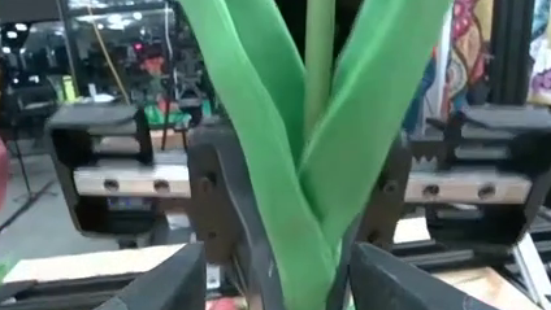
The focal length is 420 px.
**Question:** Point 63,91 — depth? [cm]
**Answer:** 404.2 cm

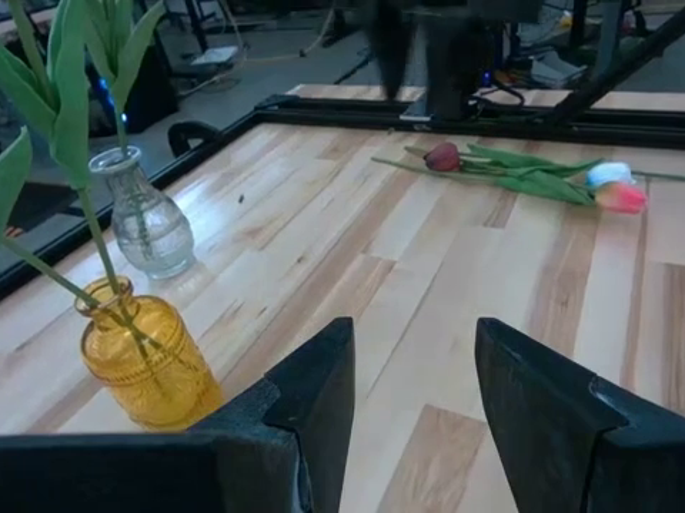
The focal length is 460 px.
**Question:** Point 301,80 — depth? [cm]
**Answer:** 370.0 cm

